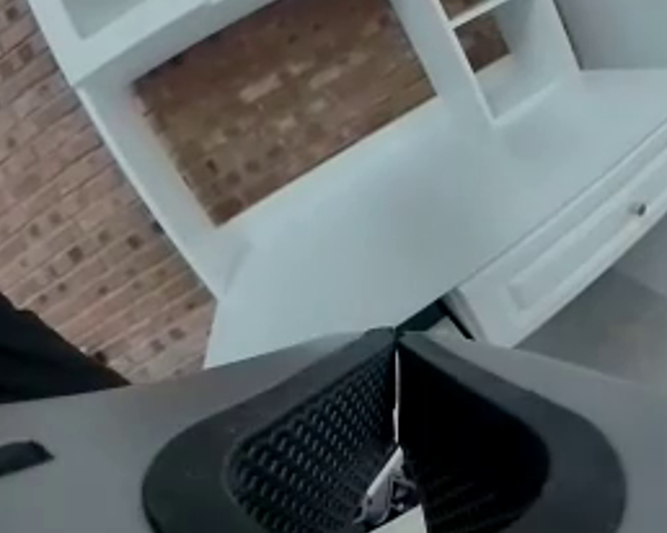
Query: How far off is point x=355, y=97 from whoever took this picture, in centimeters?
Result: Roughly 97.4 cm.
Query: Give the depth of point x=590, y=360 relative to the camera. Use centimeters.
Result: About 100.0 cm from the camera.
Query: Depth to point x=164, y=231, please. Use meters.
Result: Point x=164, y=231 sits about 1.057 m away.
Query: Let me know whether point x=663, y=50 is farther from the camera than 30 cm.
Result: Yes
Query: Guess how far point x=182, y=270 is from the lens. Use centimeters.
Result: Point x=182, y=270 sits about 110.9 cm away.
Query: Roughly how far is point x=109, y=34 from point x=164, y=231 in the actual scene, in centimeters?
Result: Somewhere around 56.9 cm.
